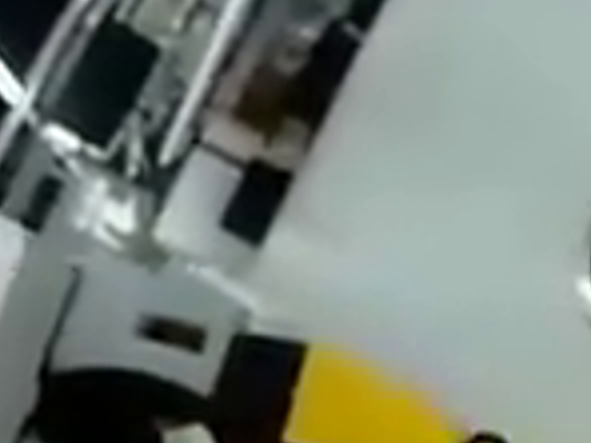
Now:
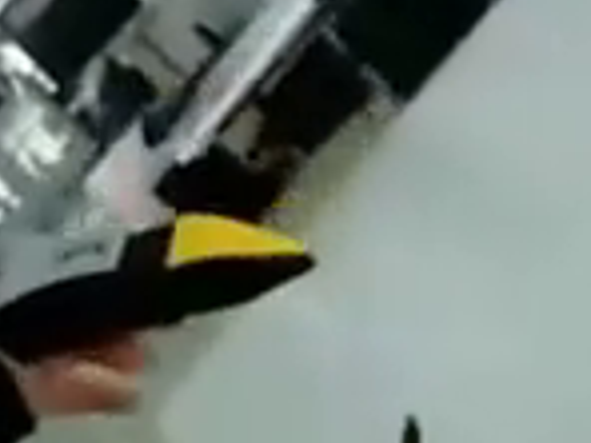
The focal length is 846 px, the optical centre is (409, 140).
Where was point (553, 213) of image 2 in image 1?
[460, 83]
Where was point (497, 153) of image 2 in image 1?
[423, 52]
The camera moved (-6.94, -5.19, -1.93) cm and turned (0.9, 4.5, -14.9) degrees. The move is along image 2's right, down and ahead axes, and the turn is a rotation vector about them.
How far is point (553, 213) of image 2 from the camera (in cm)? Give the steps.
In image 1: (460, 83)
Lens distortion: small
With the camera's turn undone = (460, 83) rotated by (-0.9, -4.5, 14.9) degrees = (405, 103)
Disparity in x = 405 − 553 = -148 px
Pixels from centre = 405 − 409 = -4 px
Depth = (focal length × move right − pixels from centre × move ahead) ÷ disparity = (846 × (-6.94) − (-4) × (-1.93)) ÷ (-148) = (-5871.24 − 7.72) ÷ (-148) = -5878.96 ÷ (-148) = 39.7 cm
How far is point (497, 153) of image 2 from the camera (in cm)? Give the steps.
In image 1: (423, 52)
Lens distortion: small
With the camera's turn undone = (423, 52) rotated by (-0.9, -4.5, 14.9) degrees = (378, 63)
Disparity in x = 378 − 497 = -119 px
Pixels from centre = 378 − 409 = -31 px
Depth = (focal length × move right − pixels from centre × move ahead) ÷ disparity = (846 × (-6.94) − (-31) × (-1.93)) ÷ (-119) = (-5871.24 − 59.83) ÷ (-119) = -5931.07 ÷ (-119) = 49.8 cm
